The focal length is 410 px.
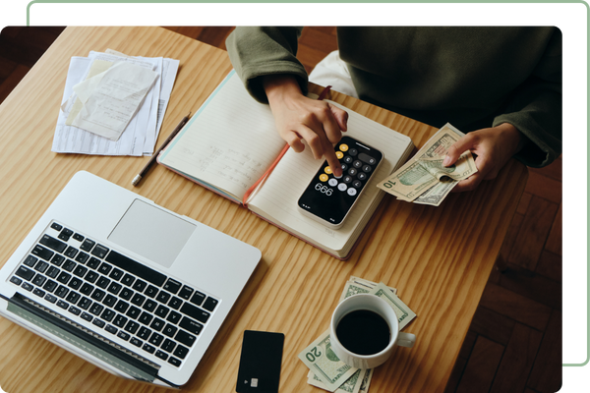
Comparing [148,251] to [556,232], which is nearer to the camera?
[148,251]

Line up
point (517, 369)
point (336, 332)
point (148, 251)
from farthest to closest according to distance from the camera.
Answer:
point (517, 369), point (148, 251), point (336, 332)

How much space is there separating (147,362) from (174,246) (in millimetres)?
191

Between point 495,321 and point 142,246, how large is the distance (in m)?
1.25

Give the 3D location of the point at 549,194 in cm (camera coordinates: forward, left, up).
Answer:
(161, -100, 1)

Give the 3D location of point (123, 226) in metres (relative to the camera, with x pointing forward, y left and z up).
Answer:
(0.74, 0.31, -0.05)

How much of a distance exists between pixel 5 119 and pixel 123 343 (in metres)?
0.55

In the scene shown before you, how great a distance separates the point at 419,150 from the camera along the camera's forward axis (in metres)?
0.77

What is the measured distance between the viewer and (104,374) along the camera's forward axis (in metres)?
0.65

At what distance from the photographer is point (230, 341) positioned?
666 mm

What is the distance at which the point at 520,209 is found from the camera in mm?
1580

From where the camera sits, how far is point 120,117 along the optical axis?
0.84 m

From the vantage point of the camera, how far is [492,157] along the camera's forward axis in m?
0.73

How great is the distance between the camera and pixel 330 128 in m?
0.76

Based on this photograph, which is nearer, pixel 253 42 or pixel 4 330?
pixel 4 330

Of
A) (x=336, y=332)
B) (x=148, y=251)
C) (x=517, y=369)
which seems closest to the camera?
(x=336, y=332)

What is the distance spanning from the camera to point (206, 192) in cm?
79

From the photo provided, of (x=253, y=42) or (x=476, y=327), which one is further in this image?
(x=476, y=327)

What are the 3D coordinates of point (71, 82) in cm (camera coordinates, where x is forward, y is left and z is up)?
(88, 48, 25)

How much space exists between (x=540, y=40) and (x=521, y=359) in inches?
42.3

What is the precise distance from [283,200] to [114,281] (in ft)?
1.04

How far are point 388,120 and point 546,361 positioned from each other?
110 centimetres

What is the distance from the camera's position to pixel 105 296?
26.6 inches
